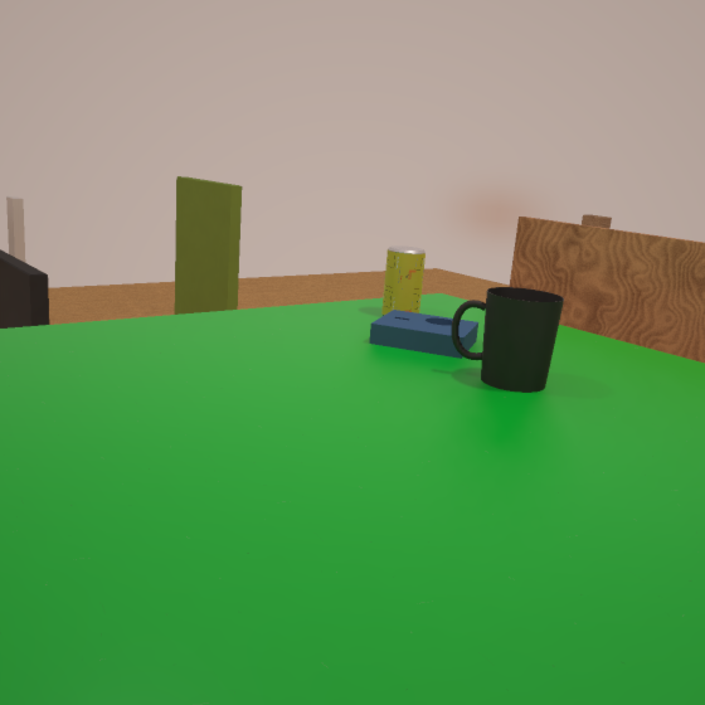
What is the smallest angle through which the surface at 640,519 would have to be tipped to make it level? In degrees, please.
0 degrees
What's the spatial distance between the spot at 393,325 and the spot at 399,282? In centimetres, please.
18 cm
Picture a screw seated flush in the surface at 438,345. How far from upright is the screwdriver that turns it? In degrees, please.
90 degrees
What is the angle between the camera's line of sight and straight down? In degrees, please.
75 degrees
